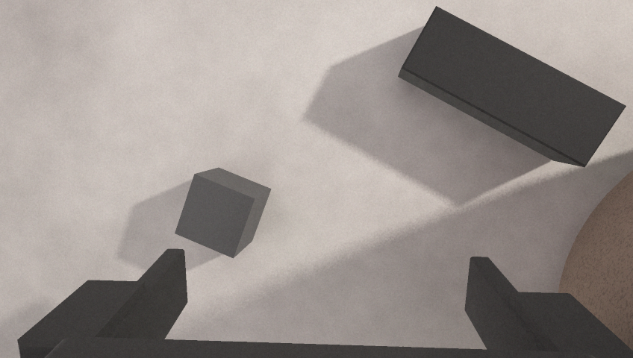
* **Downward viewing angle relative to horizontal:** 79 degrees
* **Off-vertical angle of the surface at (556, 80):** 90 degrees
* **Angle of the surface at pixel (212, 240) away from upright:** 90 degrees
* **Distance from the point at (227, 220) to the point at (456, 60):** 11.8cm
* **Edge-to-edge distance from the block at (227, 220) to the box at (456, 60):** 8.3cm
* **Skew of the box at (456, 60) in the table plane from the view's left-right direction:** 29 degrees
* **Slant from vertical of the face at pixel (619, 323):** 9 degrees
